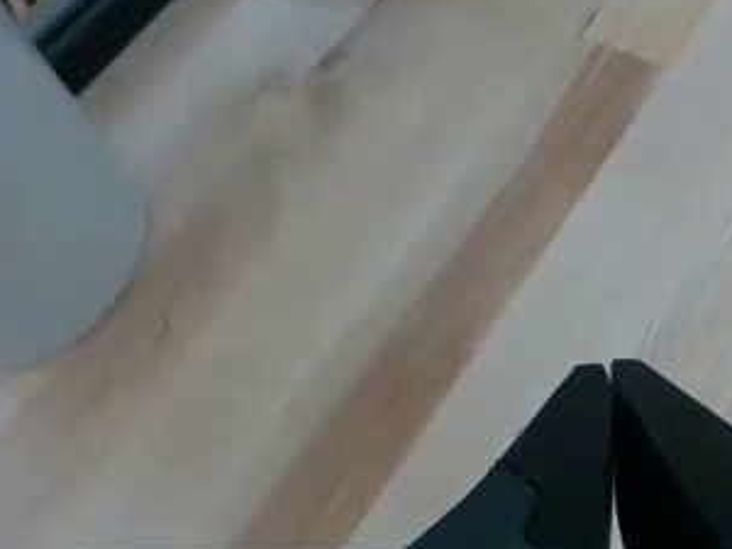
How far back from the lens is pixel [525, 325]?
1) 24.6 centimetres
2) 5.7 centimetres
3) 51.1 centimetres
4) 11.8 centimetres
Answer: 1)
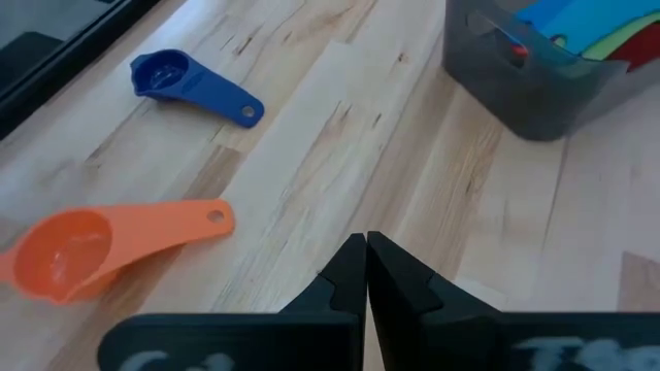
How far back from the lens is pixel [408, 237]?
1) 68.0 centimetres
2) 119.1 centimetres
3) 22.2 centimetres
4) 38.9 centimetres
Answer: 3)
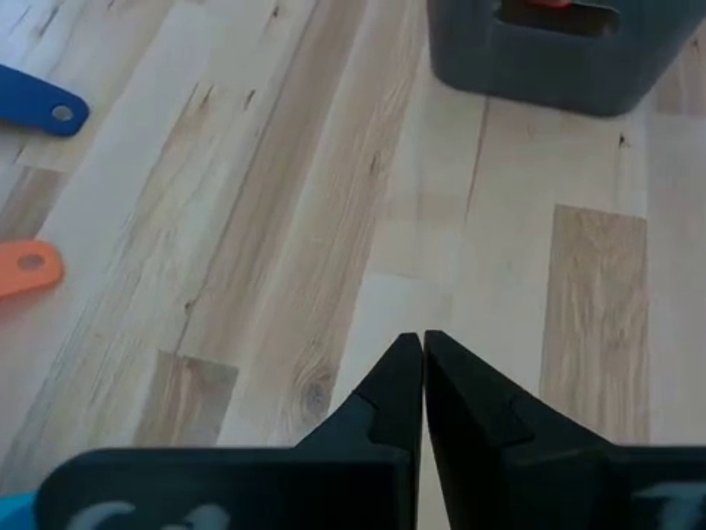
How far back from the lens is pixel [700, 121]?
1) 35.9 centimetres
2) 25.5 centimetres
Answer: 2)
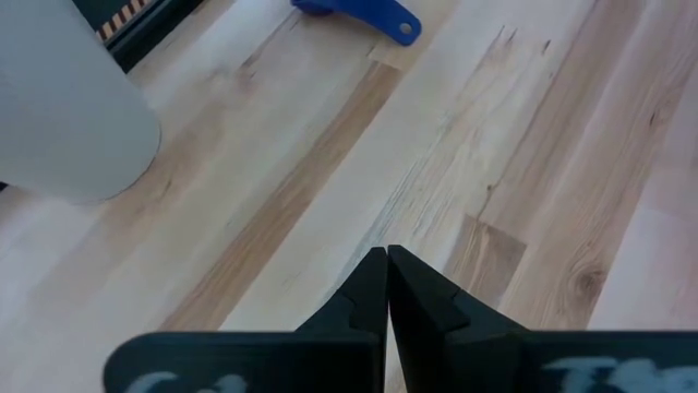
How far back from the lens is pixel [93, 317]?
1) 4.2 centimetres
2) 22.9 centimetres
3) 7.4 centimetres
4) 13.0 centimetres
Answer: 2)
